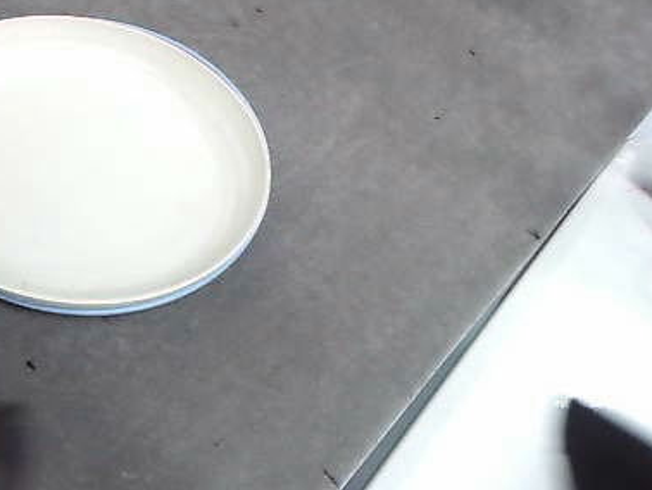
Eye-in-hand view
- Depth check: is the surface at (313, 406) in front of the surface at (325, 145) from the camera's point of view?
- Yes.
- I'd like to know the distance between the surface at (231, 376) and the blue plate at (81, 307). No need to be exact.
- Around 3 in.
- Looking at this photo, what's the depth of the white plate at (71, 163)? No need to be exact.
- Roughly 17 in.
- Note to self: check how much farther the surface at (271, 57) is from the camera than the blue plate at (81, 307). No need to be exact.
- Estimated 5 in.
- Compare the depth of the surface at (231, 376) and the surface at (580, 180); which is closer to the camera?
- Going with the surface at (231, 376).
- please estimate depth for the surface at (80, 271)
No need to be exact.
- Estimated at 16 in.
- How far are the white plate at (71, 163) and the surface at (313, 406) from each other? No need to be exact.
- roughly 8 in
